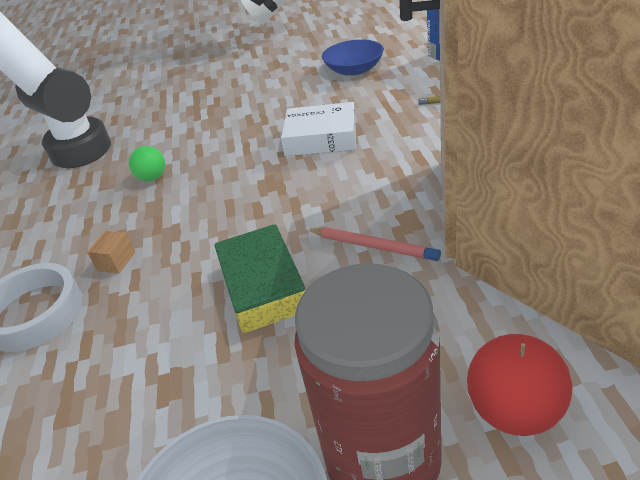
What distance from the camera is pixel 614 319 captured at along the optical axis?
42.4cm

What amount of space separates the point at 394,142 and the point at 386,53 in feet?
0.858

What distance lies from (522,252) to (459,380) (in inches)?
4.38

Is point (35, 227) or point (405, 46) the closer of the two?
point (35, 227)

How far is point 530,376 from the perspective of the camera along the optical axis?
1.209 ft

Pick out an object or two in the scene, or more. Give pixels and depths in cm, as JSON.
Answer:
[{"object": "marker", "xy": [378, 243], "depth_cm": 56.0}, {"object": "ball", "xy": [146, 163], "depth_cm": 69.2}]

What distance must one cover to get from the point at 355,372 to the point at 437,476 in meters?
0.144

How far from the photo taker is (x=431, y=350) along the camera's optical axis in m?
0.302

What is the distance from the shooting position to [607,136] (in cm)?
35.3

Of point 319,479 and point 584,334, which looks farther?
point 584,334

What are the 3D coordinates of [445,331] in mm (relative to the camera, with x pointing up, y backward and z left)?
(-75, -481, -103)

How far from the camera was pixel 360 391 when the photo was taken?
0.952 ft

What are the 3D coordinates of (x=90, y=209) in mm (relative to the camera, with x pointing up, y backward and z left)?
(36, -693, 270)

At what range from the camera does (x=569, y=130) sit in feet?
1.216

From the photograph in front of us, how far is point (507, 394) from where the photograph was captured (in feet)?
1.212

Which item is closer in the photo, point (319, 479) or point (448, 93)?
point (319, 479)

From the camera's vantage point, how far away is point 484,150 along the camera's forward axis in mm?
435

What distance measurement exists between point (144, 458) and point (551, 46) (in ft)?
1.284
